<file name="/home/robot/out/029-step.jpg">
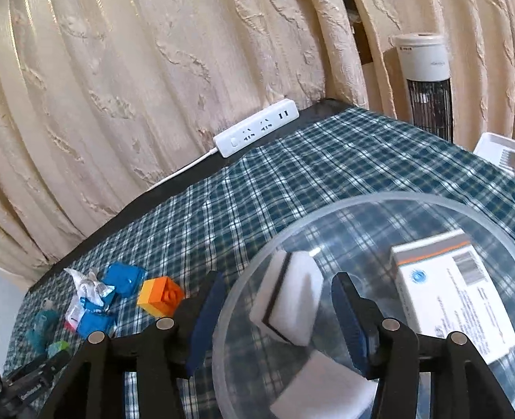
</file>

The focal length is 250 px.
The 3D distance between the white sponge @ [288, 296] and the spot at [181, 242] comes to 220 mm.
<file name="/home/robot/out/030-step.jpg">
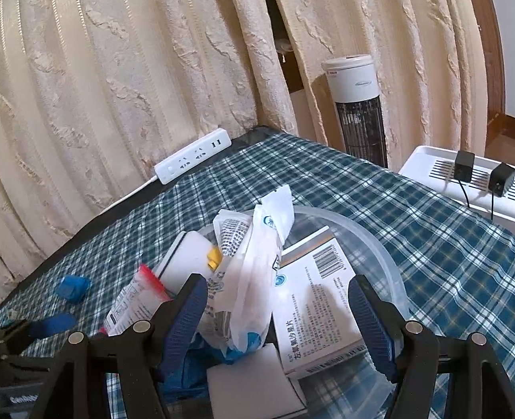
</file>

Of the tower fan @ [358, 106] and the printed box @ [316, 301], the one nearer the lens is the printed box.
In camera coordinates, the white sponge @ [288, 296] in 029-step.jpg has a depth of 147 mm.
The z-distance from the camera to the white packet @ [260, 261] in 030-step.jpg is 157 mm.
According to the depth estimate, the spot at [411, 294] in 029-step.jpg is 121 mm from the camera.
